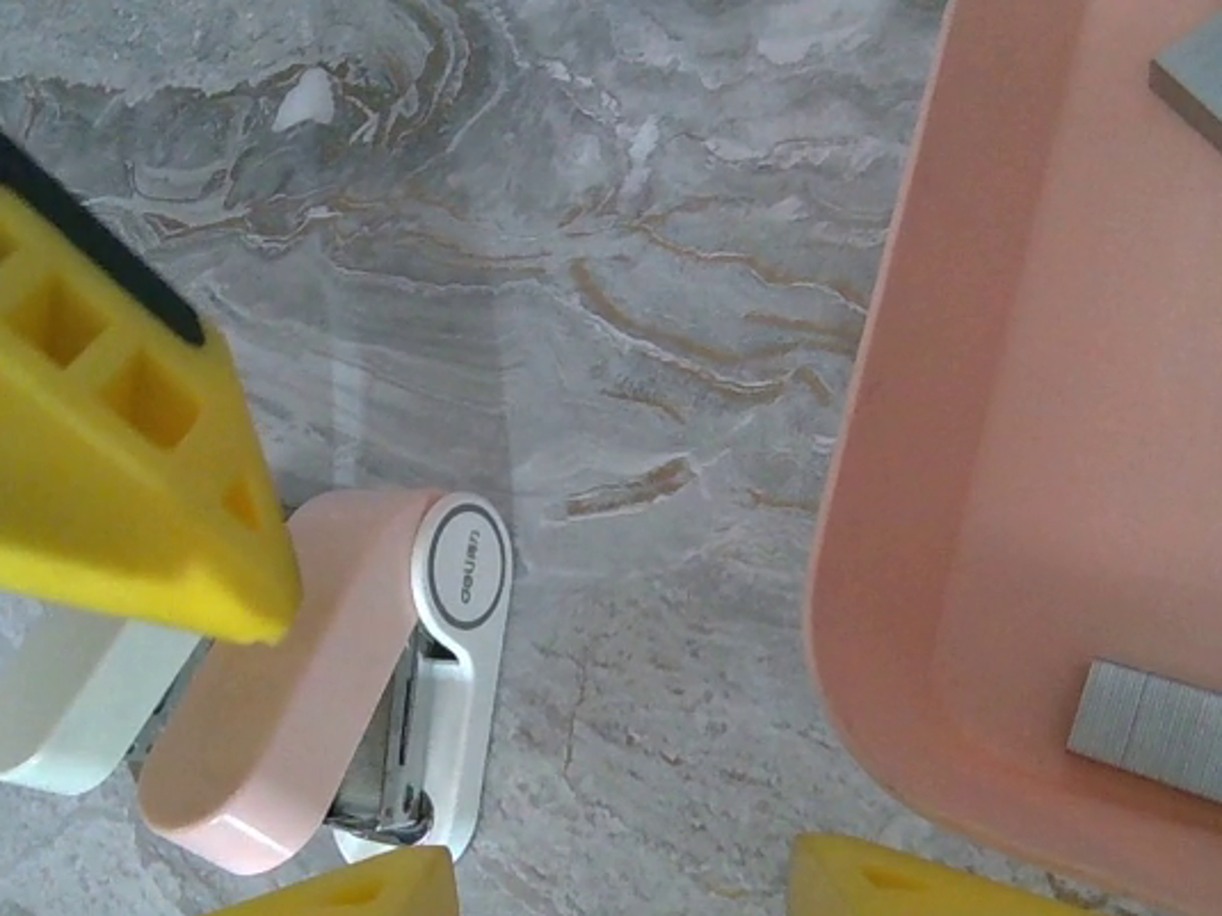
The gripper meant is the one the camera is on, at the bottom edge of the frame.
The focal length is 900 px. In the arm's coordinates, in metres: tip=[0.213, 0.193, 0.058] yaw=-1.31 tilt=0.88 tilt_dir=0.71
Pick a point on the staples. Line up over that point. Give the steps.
Staples: at (1209, 745)
Going straight down, the gripper lands at: (760, 869)
Offset right in the picture ≈ 0.058 m
Offset up in the picture ≈ 0.013 m
Picture right, in the arm's axes = (cos(yaw), sin(yaw)) = (cos(-1.31), sin(-1.31)) = (0.258, -0.966)
Picture up, in the arm's axes = (-sin(yaw), cos(yaw)) = (0.966, 0.258)
Move = offset right × picture right + offset up × picture up = 0.058 × (0.258, -0.966) + 0.013 × (0.966, 0.258) = (0.028, -0.053) m
Target = tip + move = (0.213, 0.193) + (0.028, -0.053) = (0.241, 0.140) m
Distance to move = √(0.028² + (-0.053)²) = 0.060 m
Lined up before the move (within 0.02 m)? 0.060 ≥ 0.02, so no
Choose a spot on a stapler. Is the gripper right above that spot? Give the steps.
Stapler: at (346, 695)
Going straight down, the gripper lands at: (760, 869)
Offset right in the picture ≈ -0.049 m
Offset up in the picture ≈ 0.026 m
Picture right, in the arm's axes = (cos(yaw), sin(yaw)) = (cos(-1.31), sin(-1.31)) = (0.258, -0.966)
Picture up, in the arm's axes = (-sin(yaw), cos(yaw)) = (0.966, 0.258)
Move = offset right × picture right + offset up × picture up = -0.049 × (0.258, -0.966) + 0.026 × (0.966, 0.258) = (0.012, 0.054) m
Target = tip + move = (0.213, 0.193) + (0.012, 0.054) = (0.225, 0.247) m
Distance to move = √(0.012² + 0.054²) = 0.055 m
Lined up (within 0.02 m)? 0.055 ≥ 0.02, so no
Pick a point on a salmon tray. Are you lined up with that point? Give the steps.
Salmon tray: at (907, 567)
Going straight down, the gripper lands at: (760, 869)
Offset right in the picture ≈ 0.028 m
Offset up in the picture ≈ 0.037 m
Picture right, in the arm's axes = (cos(yaw), sin(yaw)) = (cos(-1.31), sin(-1.31)) = (0.258, -0.966)
Picture up, in the arm's axes = (-sin(yaw), cos(yaw)) = (0.966, 0.258)
Move = offset right × picture right + offset up × picture up = 0.028 × (0.258, -0.966) + 0.037 × (0.966, 0.258) = (0.043, -0.018) m
Target = tip + move = (0.213, 0.193) + (0.043, -0.018) = (0.256, 0.175) m
Distance to move = √(0.043² + (-0.018)²) = 0.047 m
Lined up (within 0.02 m)? 0.047 ≥ 0.02, so no
